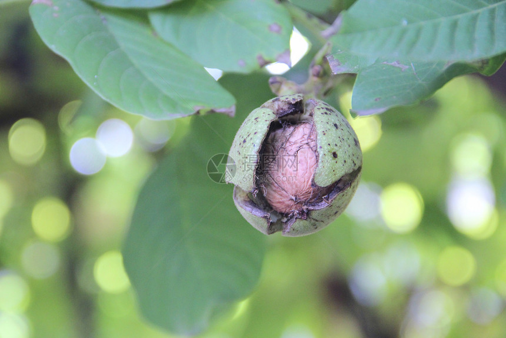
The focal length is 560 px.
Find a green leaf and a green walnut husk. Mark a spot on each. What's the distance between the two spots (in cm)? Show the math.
Green leaf: pixel (195, 227), depth ≈ 26.2 cm
Green walnut husk: pixel (325, 174), depth ≈ 17.5 cm
Gap in the image plane ≈ 5.5 cm
Depth gap = 26.2 − 17.5 = 8.7 cm
Distance = √(gap in the image plane² + depth gap²) = √(5.5² + 8.7²) = 10.3 cm
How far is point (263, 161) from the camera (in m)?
0.186
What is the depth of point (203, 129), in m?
0.248
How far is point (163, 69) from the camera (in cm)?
19.8
